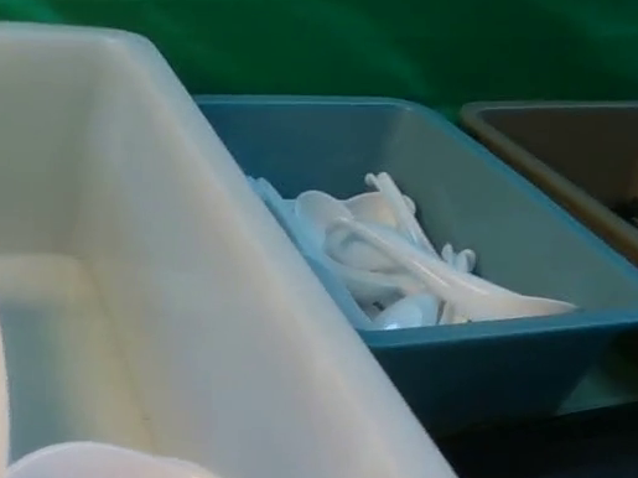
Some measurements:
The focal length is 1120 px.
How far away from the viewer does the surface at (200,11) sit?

716 mm

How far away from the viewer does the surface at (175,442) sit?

530 mm

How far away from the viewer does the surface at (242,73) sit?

749 mm

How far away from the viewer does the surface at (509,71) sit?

849 mm

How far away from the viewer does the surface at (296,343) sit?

421 mm

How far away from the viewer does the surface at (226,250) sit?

488 mm

